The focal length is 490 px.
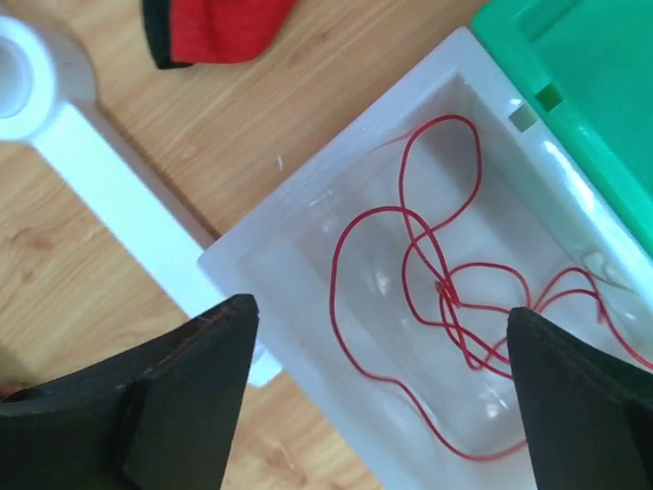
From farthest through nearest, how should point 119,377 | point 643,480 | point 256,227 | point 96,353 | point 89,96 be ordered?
point 96,353 > point 89,96 > point 256,227 > point 119,377 > point 643,480

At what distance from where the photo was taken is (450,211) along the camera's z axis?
230 millimetres

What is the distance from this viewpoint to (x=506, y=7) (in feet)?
0.477

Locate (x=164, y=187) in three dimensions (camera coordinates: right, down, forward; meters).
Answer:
(-0.080, -0.028, 0.258)

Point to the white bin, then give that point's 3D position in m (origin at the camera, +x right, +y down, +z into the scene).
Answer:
[233,246], at (-0.031, 0.000, 0.175)

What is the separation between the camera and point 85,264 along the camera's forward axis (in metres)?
0.279

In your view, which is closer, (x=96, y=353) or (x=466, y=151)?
(x=466, y=151)

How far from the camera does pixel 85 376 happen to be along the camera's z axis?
0.090 meters

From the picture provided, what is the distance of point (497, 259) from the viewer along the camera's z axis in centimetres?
22.8

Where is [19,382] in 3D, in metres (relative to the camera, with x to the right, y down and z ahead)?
(-0.171, 0.077, 0.295)

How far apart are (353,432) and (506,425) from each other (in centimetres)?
10.4

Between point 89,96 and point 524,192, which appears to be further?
point 89,96

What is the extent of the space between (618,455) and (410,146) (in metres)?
0.174

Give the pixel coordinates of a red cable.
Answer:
[438,280]

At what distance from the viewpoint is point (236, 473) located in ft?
0.896

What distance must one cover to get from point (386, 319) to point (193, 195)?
0.382 feet

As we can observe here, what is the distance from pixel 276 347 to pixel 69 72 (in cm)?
17.4

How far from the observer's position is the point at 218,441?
123 mm

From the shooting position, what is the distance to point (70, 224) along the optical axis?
0.278m
